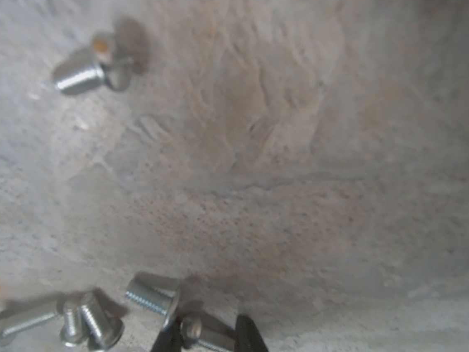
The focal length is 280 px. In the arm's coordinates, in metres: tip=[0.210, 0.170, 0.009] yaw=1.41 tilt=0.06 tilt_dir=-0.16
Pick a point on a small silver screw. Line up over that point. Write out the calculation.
Small silver screw: pixel (8, 324)
Where the gripper would land: (209, 330)
Error right in the picture ≈ -0.064 m
Error up in the picture ≈ 0.008 m
Picture right, in the arm's axes = (cos(yaw), sin(yaw)) = (cos(1.41), sin(1.41)) = (0.160, 0.987)
Picture up, in the arm's axes = (-sin(yaw), cos(yaw)) = (-0.987, 0.160)
Move = error right * picture right + error up * picture up = -0.064 * (0.160, 0.987) + 0.008 * (-0.987, 0.160) = (-0.018, -0.062) m
Target = tip + move = (0.210, 0.170) + (-0.018, -0.062) = (0.192, 0.108) m
Distance to move = sqrt((-0.018)^2 + (-0.062)^2) = 0.065 m
Already lined up (within 0.02 m)? 0.065 >= 0.02, so no
